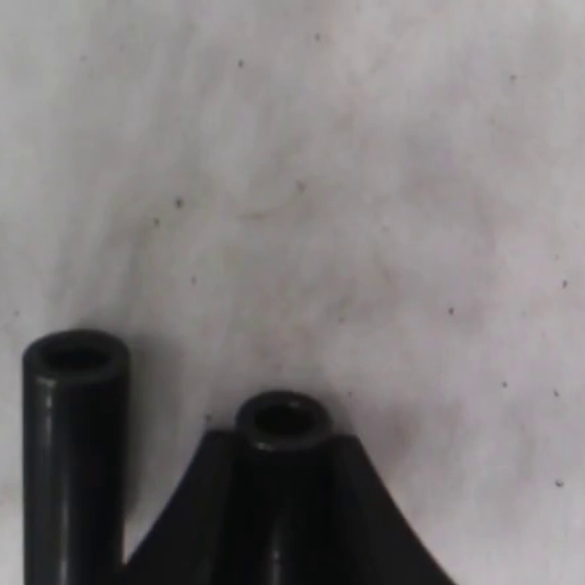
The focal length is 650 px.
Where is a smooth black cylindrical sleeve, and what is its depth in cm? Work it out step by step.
Position in the image: (77, 383)
Opposite edges: (24, 471), (125, 471)
Apparent size = 125 - 24 = 101 px
Real size ~ 1.5 cm
Distance = focal length * real size / apparent size = 650 * 1.5 / 101 = 9.7 cm
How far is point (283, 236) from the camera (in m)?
0.110
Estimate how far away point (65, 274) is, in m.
0.109
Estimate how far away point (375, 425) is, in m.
0.123
